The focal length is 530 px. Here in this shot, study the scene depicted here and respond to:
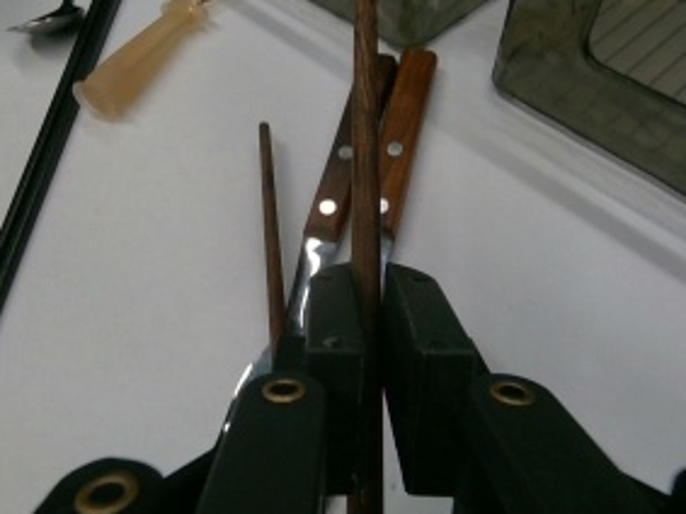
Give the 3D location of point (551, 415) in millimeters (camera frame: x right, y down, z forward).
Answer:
(25, 19, 66)

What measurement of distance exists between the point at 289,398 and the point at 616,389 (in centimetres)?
12.7

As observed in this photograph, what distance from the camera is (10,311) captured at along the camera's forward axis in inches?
7.11

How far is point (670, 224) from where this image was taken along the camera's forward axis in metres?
0.187

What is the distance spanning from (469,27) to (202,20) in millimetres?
133

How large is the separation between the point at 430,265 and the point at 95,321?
11.7 cm

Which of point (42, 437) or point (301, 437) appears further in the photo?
point (42, 437)

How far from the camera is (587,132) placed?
0.205 m

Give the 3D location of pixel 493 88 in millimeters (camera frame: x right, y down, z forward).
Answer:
(64, -72, 229)

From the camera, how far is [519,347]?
0.165 m

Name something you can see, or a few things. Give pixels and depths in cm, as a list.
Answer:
- white table [103,340]: 17.2 cm

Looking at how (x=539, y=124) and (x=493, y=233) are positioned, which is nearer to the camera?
(x=493, y=233)

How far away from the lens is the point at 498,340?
16.6 cm

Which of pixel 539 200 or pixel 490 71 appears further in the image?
pixel 490 71

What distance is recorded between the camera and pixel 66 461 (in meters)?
0.150

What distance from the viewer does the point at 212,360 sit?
166mm

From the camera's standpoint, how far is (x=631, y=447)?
0.487 feet
